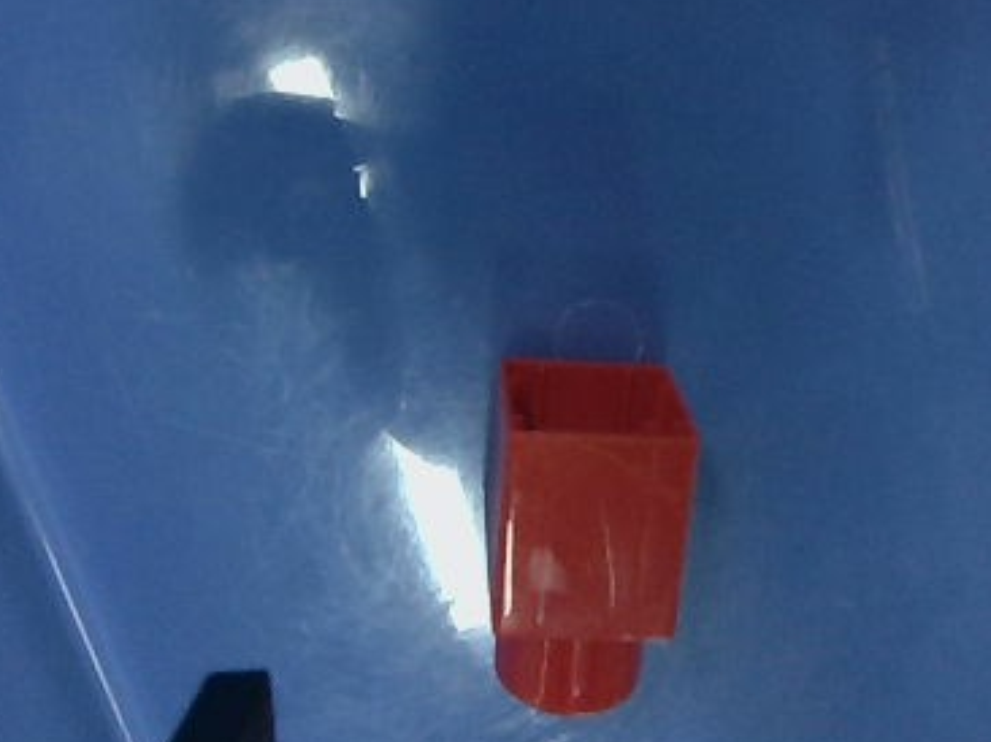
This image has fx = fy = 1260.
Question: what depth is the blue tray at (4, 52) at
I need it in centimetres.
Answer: 20.5 centimetres

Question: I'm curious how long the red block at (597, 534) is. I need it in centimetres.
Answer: 6.2 centimetres

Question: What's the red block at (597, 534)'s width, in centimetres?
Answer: 3.3 centimetres

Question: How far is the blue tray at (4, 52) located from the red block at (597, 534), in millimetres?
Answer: 125 millimetres

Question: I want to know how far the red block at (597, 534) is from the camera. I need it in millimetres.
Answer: 205 millimetres

